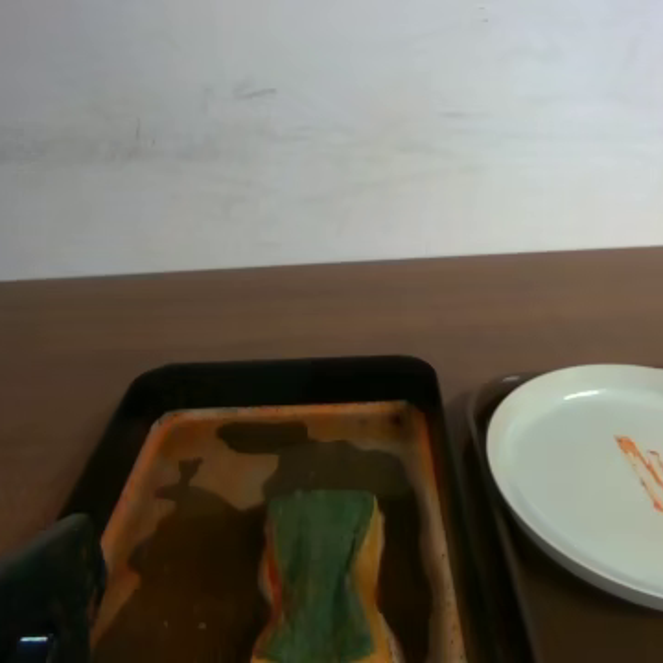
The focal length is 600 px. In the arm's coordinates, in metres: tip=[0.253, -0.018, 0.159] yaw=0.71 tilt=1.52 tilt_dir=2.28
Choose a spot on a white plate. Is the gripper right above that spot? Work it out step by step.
White plate: pixel (606, 503)
Going straight down, the gripper lands: below the picture
Error right in the picture ≈ 0.114 m
Error up in the picture ≈ 0.175 m
Picture right, in the arm's axes = (cos(yaw), sin(yaw)) = (cos(0.71), sin(0.71)) = (0.758, 0.652)
Picture up, in the arm's axes = (-sin(yaw), cos(yaw)) = (-0.652, 0.758)
Move = error right · picture right + error up · picture up = 0.114 · (0.758, 0.652) + 0.175 · (-0.652, 0.758) = (-0.028, 0.207) m
Target = tip + move = (0.253, -0.018) + (-0.028, 0.207) = (0.225, 0.189) m
Length of the move = √((-0.028)² + 0.207²) = 0.209 m
Lined up (within 0.02 m)? 0.209 ≥ 0.02, so no
